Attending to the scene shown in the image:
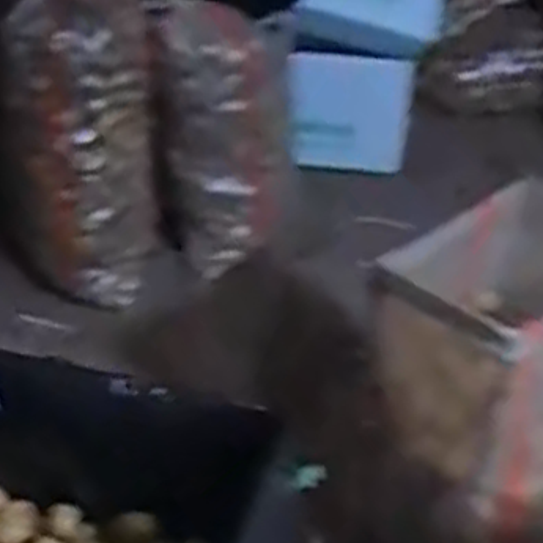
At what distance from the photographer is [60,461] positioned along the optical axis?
1.064 metres

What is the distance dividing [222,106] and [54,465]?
1.135 meters

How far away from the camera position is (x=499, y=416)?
122.4 centimetres

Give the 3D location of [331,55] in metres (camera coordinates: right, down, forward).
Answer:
(0.124, -0.452, 2.261)

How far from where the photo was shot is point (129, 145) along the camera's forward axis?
201.6cm

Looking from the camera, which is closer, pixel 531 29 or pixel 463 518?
pixel 463 518

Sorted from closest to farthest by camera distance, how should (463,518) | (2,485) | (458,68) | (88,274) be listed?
(2,485), (463,518), (88,274), (458,68)

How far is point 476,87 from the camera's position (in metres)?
2.618

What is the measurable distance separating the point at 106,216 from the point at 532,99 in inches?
50.62

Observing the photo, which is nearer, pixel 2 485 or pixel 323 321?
pixel 2 485

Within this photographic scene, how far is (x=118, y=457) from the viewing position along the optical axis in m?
1.094

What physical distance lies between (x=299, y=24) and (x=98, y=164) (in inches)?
18.57

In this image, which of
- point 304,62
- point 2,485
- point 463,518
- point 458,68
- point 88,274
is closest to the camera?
point 2,485

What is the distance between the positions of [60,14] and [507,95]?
125.5cm

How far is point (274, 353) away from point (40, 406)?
107.0 cm

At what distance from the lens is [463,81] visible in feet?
8.503

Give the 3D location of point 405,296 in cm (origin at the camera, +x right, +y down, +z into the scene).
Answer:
(15.4, 3.0, 122.9)

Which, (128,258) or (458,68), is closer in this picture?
(128,258)

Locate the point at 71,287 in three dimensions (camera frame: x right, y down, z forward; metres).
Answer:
(-0.385, 0.030, 2.007)

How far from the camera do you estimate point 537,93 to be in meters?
2.696

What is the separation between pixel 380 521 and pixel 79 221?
76.1cm

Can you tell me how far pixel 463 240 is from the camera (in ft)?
4.374

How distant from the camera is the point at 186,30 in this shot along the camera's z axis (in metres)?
2.038
